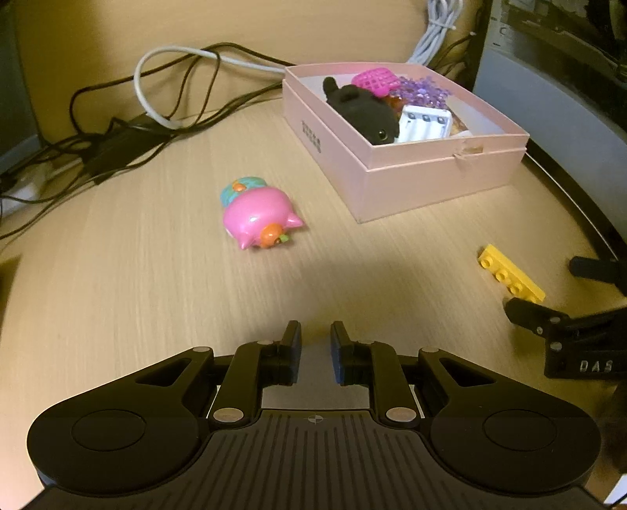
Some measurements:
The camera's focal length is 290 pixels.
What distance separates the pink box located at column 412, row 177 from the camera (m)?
0.210 m
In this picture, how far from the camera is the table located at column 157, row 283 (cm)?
19.7 cm
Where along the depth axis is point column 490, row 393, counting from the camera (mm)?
62 mm
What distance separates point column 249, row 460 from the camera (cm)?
4.6 cm
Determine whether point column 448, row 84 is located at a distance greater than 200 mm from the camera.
yes
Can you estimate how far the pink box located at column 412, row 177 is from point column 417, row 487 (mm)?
209 mm
